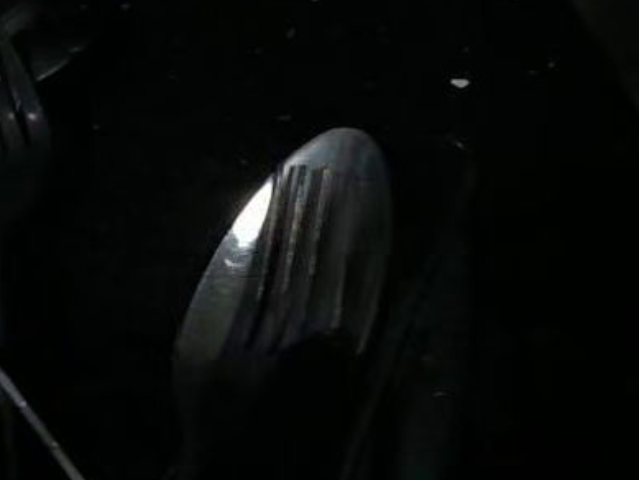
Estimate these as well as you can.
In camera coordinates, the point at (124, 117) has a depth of 18.4 cm.
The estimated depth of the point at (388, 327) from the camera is 10.5 cm.
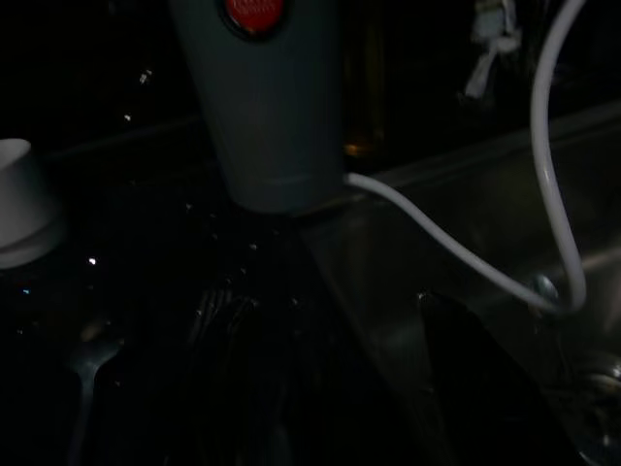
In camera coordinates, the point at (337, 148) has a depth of 33.4 cm.
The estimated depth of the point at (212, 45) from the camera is 25.0 cm.
